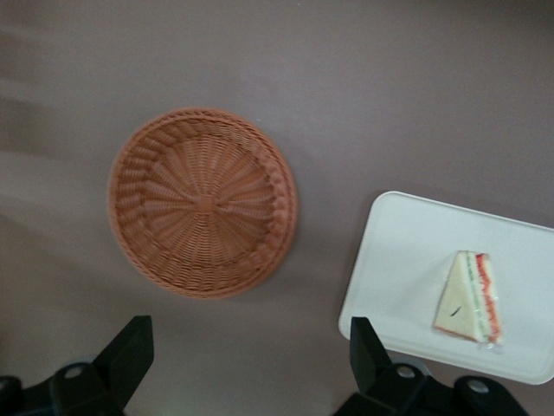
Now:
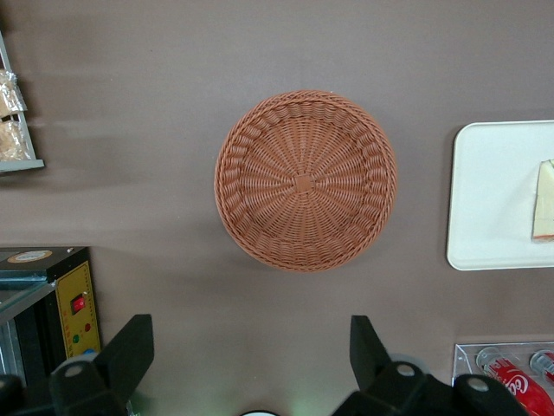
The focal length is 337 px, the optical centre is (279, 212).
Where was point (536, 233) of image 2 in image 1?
[436, 323]
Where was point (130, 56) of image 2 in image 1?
[69, 31]
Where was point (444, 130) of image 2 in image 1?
[365, 190]
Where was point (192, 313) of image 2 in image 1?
[69, 303]
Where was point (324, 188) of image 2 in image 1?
[226, 215]
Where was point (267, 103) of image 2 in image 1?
[180, 112]
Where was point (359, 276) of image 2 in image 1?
[245, 315]
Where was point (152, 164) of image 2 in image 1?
[65, 142]
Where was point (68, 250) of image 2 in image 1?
out of view
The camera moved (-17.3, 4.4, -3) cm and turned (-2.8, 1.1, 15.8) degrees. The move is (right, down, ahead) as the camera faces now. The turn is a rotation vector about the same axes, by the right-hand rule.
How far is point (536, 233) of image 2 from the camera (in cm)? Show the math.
Same point in image 1: (436, 323)
Lens distortion: small
Corrected for the turn = (436, 323) rotated by (2.8, -1.1, -15.8) degrees = (448, 260)
Parallax in x = 448 - 536 = -88 px
Pixels from centre = 448 - 279 = 169 px
Depth = (focal length * move right - pixels from centre * move ahead) / parallax = (337 * (-17.3) - 169 * (-3)) / (-88) = (-5830.1 - (-507)) / (-88) = -5323.1 / (-88) = 60.5 cm
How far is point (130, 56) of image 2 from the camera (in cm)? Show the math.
Same point in image 1: (69, 31)
Lens distortion: small
Corrected for the turn = (69, 31) rotated by (2.8, -1.1, -15.8) degrees = (9, 75)
Parallax in x = 9 - 130 = -121 px
Pixels from centre = 9 - 279 = -270 px
Depth = (focal length * move right - pixels from centre * move ahead) / parallax = (337 * (-17.3) - (-270) * (-3)) / (-121) = (-5830.1 - 810) / (-121) = -6640.1 / (-121) = 54.9 cm
